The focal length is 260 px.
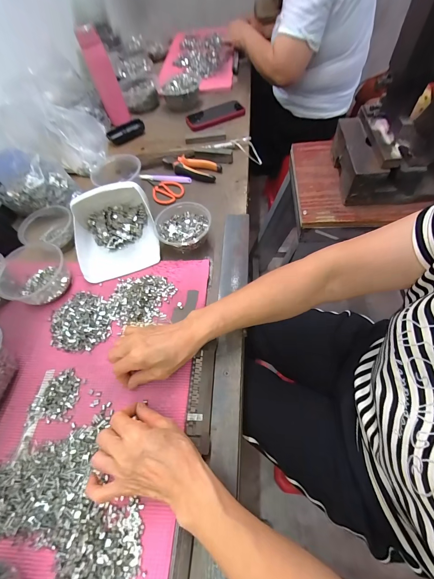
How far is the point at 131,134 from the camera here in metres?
0.756

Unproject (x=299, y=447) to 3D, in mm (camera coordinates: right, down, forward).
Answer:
(146, 282, 456)

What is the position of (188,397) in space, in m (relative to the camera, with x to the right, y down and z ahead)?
(-0.039, 0.146, 0.347)

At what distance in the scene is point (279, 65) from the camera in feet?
2.883

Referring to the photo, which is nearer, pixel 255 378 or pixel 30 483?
pixel 30 483

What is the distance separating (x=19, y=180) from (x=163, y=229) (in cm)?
34.1

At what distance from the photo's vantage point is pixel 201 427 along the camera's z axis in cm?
33.3

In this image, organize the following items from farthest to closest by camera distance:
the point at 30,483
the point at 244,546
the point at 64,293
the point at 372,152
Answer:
the point at 372,152
the point at 64,293
the point at 30,483
the point at 244,546

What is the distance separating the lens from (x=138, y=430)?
0.917ft

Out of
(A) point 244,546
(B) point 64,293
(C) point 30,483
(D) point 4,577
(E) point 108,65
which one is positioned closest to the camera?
(A) point 244,546

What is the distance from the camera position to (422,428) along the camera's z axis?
23.9cm

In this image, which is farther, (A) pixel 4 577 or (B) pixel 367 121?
(B) pixel 367 121

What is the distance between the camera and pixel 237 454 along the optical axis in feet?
1.079

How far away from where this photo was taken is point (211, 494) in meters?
0.254

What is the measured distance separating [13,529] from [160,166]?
0.701 metres

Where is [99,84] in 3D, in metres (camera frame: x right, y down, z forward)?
(-0.335, -0.583, 0.728)

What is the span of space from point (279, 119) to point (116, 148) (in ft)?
2.342

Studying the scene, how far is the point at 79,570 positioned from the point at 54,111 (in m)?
0.857

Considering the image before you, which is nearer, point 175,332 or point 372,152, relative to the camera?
point 175,332

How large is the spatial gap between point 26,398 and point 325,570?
42.6cm

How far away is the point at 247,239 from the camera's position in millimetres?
501

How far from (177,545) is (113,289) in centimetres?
36.5

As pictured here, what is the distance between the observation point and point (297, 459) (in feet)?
1.468
